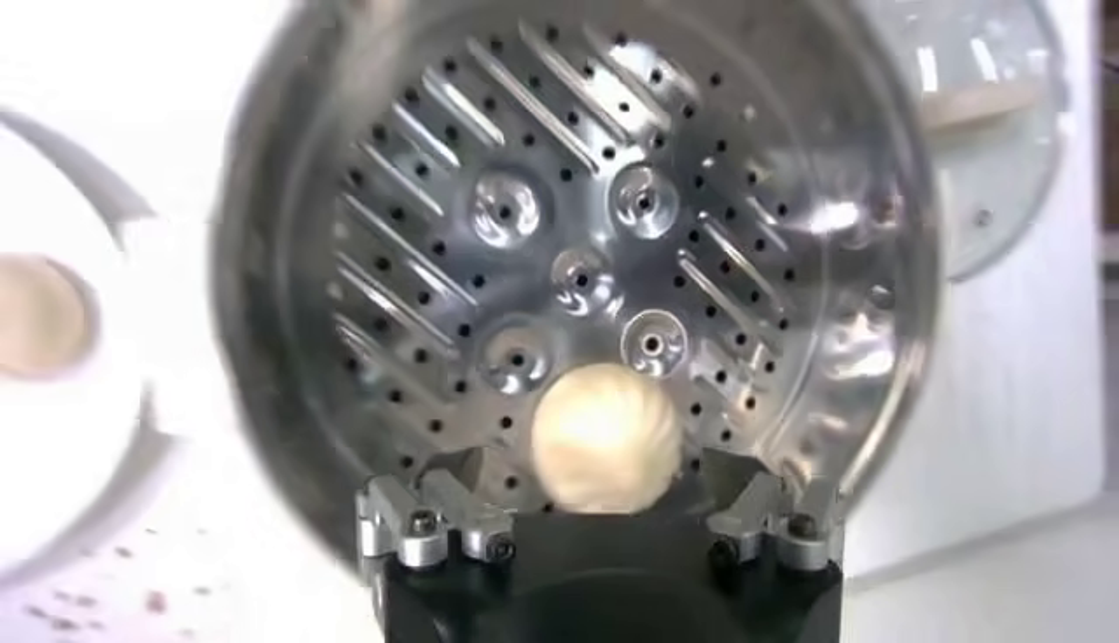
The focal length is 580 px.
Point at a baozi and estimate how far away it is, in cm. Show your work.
Position in the image: (604, 437)
Opposite edges: (530, 438), (682, 438)
Apparent size = 682 − 530 = 152 px
Physical size ≈ 7.3 cm
Depth = focal length × physical size / apparent size = 580 × 7.3 / 152 = 27.9 cm
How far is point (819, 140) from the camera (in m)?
0.296
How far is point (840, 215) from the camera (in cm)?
30.2
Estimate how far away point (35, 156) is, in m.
0.339
